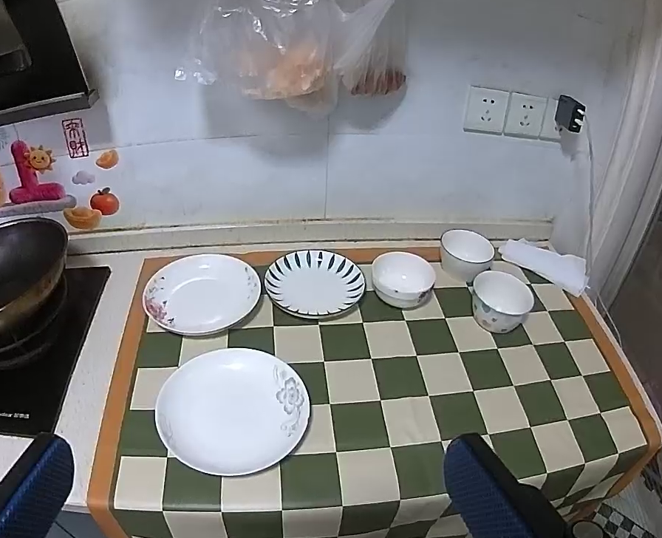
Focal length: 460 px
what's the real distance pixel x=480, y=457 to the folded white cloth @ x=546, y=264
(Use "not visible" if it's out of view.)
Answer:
911 millimeters
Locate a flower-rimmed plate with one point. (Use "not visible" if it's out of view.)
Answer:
x=202, y=293
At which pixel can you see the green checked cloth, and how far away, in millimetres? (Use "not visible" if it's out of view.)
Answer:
x=439, y=393, 659 millimeters
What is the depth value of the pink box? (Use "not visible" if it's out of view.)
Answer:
not visible
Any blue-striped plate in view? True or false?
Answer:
true
